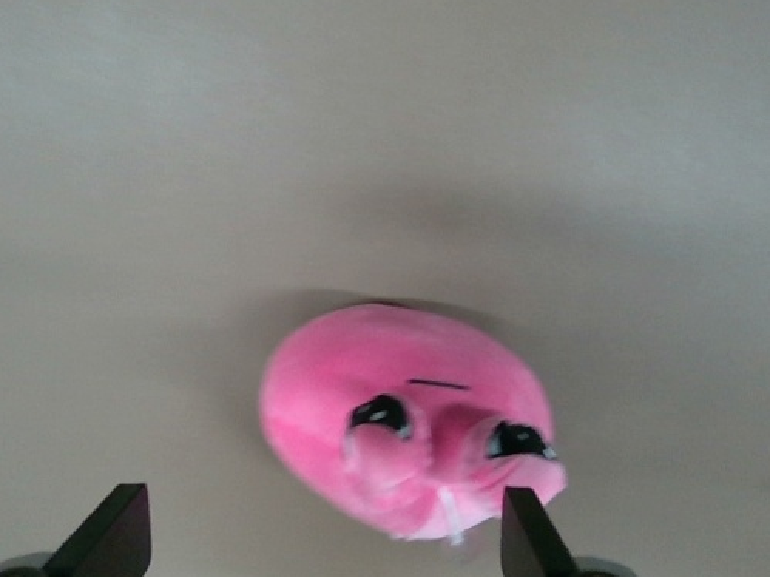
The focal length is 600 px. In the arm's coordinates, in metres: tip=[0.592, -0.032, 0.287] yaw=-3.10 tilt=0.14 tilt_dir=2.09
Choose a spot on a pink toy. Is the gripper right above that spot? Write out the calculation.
Pink toy: pixel (400, 412)
Where the gripper would land: (323, 298)
Gap right in the picture: about 0.037 m
Gap up in the picture: about -0.024 m
Picture right, in the arm's axes = (cos(yaw), sin(yaw)) = (cos(-3.10), sin(-3.10)) = (-0.999, -0.042)
Picture up, in the arm's axes = (-sin(yaw), cos(yaw)) = (0.042, -0.999)
Move = gap right * picture right + gap up * picture up = 0.037 * (-0.999, -0.042) + (-0.024) * (0.042, -0.999) = (-0.038, 0.022) m
New position = tip + move = (0.592, -0.032) + (-0.038, 0.022) = (0.554, -0.010) m
Distance to move = sqrt((-0.038)^2 + 0.022^2) = 0.044 m
Lined up (within 0.02 m)? 0.044 >= 0.02, so no
